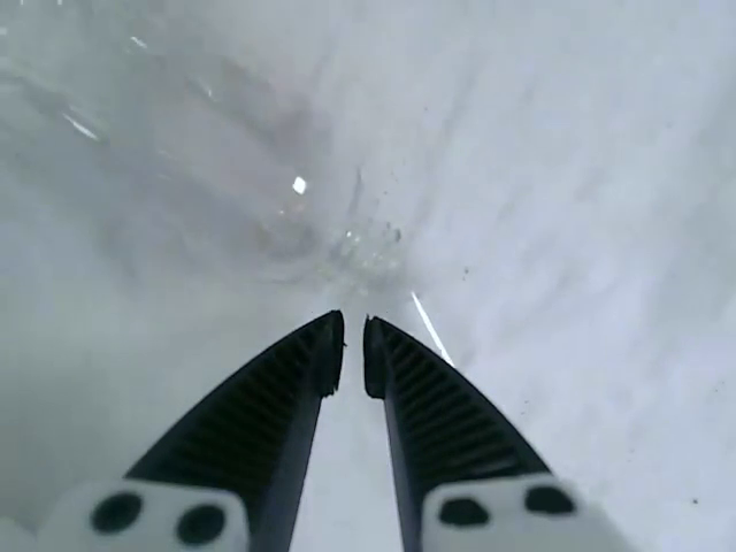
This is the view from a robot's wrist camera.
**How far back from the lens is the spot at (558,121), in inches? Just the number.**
6.0

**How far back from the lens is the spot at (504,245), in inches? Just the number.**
6.1

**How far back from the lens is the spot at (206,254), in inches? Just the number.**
5.7

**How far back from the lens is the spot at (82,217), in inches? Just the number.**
5.5

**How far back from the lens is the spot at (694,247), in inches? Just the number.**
6.4

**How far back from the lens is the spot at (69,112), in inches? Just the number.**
5.4

